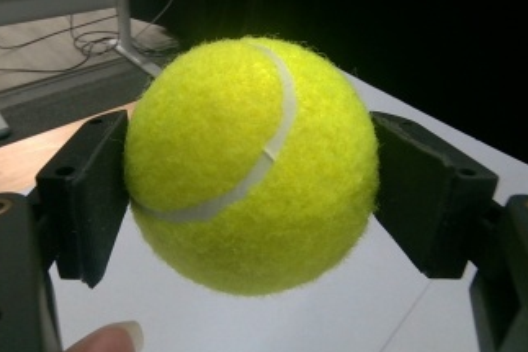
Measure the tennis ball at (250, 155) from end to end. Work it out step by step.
True size ≈ 6.6 cm
Endpoints: (250, 38), (250, 293)
Apparent size = 293 - 38 = 255 px
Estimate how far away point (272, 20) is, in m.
1.518
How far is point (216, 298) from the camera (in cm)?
26.5
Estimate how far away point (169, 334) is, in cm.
24.1
